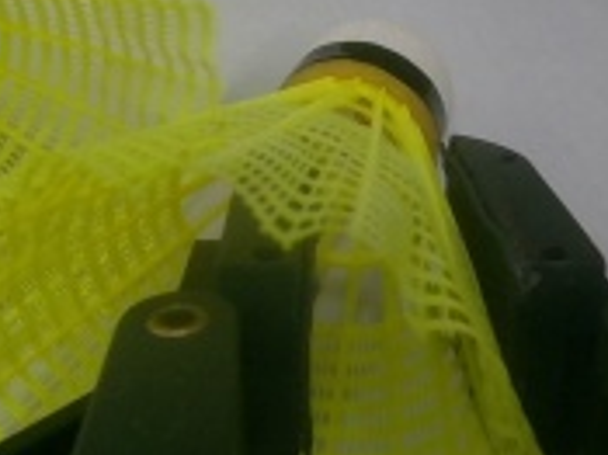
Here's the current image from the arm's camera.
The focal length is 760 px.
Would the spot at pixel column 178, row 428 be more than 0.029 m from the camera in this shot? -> Yes.
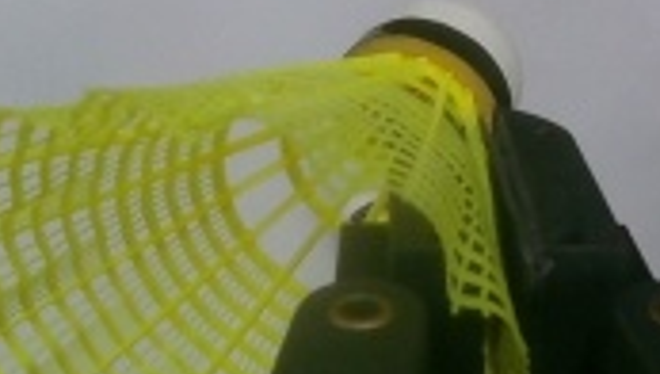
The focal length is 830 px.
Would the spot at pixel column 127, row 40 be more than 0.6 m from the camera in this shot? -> No.
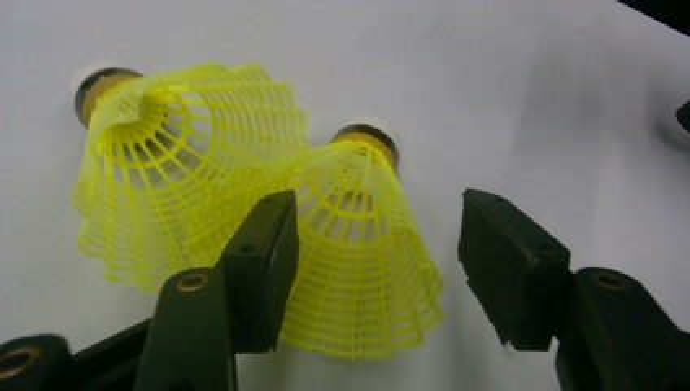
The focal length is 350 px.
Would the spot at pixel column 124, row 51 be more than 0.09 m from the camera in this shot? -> Yes.
